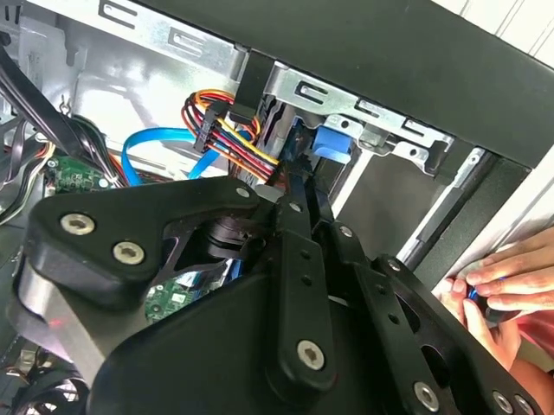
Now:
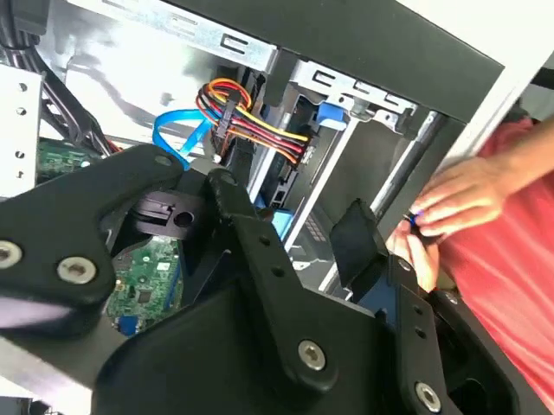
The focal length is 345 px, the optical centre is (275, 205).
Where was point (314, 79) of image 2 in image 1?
[298, 92]
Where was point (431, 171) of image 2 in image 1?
[477, 229]
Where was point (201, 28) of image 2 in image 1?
[142, 19]
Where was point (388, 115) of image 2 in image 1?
[413, 149]
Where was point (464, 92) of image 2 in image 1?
[525, 123]
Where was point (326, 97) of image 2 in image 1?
[324, 119]
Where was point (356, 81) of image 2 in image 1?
[358, 99]
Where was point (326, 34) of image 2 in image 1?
[309, 32]
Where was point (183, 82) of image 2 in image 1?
hidden
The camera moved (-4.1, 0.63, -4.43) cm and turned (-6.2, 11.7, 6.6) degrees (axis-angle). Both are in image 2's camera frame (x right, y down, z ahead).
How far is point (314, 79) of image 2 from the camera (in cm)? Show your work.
Match in image 1: (298, 92)
Lens distortion: small
Without the rotation = (298, 92) rotated by (6.2, -11.7, -6.6) degrees = (211, 50)
Disparity in x = 211 - 314 = -103 px
Pixels from centre = 211 - 275 = -64 px
Depth = (focal length × move right - pixels from centre × move ahead) / disparity = (345 × (-4.1) - (-64) × (-4.43)) / (-103) = (-1414.5 - 283.52) / (-103) = -1698.02 / (-103) = 16.5 cm
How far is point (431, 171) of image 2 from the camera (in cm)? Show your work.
Match in image 1: (477, 229)
Lens distortion: small
Without the rotation = (477, 229) rotated by (6.2, -11.7, -6.6) degrees = (391, 174)
Disparity in x = 391 - 431 = -40 px
Pixels from centre = 391 - 275 = 116 px
Depth = (focal length × move right - pixels from centre × move ahead) / disparity = (345 × (-4.1) - 116 × (-4.43)) / (-40) = (-1414.5 - (-513.88)) / (-40) = -900.62 / (-40) = 22.5 cm
